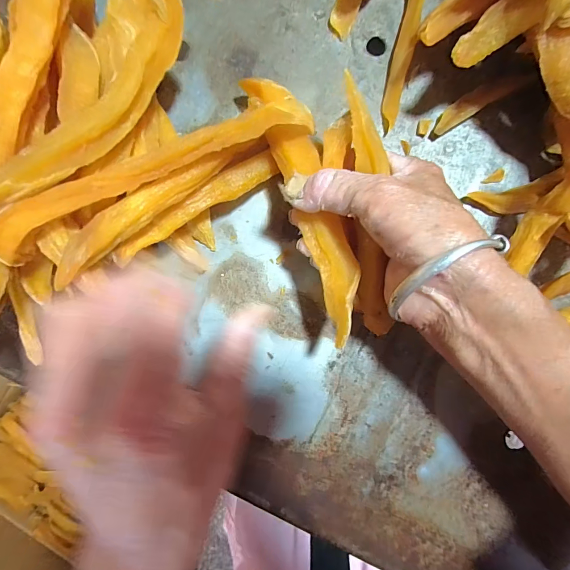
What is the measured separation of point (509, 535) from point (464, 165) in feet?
0.839

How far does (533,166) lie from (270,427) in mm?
258

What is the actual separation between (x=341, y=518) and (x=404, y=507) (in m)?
0.044

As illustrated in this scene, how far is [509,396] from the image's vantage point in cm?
16.0

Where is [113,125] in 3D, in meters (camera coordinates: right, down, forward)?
(-0.095, -0.089, 0.189)

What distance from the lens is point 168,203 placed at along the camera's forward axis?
0.632 feet

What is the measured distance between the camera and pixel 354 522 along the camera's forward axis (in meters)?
0.231

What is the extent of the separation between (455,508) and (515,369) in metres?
0.141

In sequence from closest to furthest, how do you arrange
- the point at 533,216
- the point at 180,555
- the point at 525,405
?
the point at 180,555, the point at 525,405, the point at 533,216

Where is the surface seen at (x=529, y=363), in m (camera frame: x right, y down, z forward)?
(0.108, 0.035, 0.149)

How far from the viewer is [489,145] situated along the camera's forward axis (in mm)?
237

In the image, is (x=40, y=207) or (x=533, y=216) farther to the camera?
(x=533, y=216)

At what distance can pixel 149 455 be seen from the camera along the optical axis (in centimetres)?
10.8

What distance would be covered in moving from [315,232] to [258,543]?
0.293 m

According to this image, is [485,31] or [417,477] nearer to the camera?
[485,31]

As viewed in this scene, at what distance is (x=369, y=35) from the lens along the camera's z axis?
24.6cm

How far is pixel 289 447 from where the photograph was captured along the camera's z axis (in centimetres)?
23.4

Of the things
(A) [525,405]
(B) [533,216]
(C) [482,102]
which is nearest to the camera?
(A) [525,405]

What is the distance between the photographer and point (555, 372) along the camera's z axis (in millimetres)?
147

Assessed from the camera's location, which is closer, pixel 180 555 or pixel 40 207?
pixel 180 555

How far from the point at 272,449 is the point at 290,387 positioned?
43mm

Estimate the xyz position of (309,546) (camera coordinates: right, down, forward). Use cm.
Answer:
(2.0, 21.6, 28.0)

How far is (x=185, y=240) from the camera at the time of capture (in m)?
0.233
